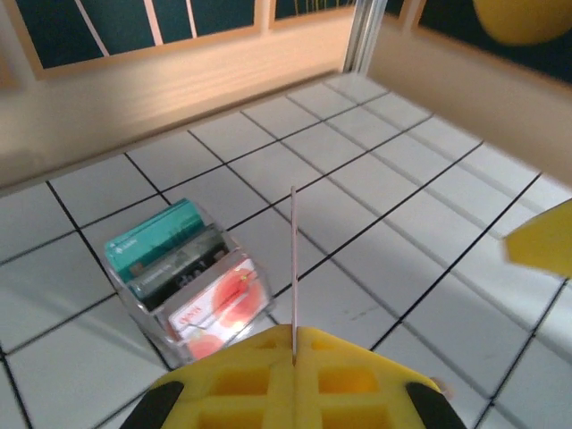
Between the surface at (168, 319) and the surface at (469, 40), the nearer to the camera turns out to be the surface at (168, 319).
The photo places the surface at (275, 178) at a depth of 0.483 metres.
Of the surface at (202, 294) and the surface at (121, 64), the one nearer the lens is the surface at (202, 294).
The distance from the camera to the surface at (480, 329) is 0.360 metres.
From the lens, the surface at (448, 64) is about 0.645 metres away.
